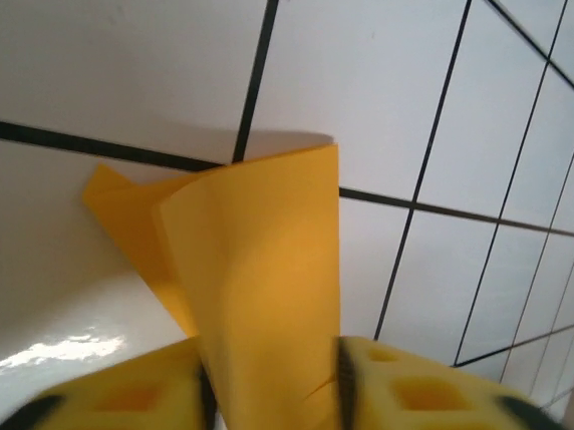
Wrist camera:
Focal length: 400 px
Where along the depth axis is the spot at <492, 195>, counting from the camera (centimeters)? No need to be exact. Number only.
24
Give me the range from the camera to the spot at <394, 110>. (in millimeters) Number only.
160
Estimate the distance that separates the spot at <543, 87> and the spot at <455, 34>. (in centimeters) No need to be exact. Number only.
11
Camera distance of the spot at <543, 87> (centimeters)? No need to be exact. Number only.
25
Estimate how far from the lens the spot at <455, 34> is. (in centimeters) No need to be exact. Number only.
17
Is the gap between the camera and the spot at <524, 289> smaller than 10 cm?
no
